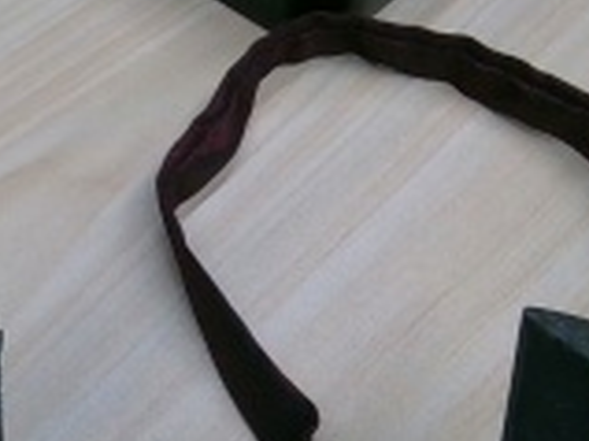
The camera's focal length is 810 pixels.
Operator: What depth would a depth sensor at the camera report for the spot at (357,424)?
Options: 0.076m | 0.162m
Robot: 0.162m
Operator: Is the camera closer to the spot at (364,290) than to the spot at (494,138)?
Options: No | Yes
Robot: Yes
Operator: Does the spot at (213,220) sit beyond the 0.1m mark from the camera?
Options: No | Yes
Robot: Yes
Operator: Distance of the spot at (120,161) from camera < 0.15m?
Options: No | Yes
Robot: No
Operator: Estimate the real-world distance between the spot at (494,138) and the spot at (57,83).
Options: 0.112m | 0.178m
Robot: 0.112m
